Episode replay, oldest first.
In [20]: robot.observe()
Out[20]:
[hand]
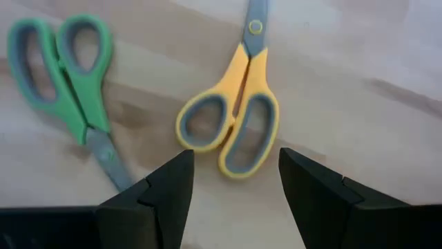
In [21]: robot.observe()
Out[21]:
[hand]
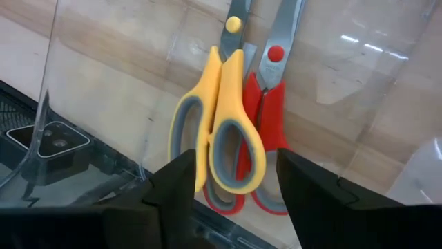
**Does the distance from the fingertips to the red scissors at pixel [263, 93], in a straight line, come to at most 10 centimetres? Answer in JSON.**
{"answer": true}

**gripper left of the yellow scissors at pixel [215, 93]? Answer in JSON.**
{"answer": false}

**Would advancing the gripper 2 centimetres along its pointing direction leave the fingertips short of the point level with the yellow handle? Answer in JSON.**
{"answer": true}

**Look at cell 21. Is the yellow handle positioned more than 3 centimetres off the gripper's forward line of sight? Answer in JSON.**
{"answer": false}

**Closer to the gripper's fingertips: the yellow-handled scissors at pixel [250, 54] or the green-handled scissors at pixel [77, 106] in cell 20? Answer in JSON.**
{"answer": "yellow-handled scissors"}

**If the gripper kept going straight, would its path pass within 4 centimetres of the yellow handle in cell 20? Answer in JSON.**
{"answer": true}

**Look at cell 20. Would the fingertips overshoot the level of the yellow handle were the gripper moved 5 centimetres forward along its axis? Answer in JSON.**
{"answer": false}

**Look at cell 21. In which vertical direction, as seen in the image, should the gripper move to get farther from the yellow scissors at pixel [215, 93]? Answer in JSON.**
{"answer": "down"}

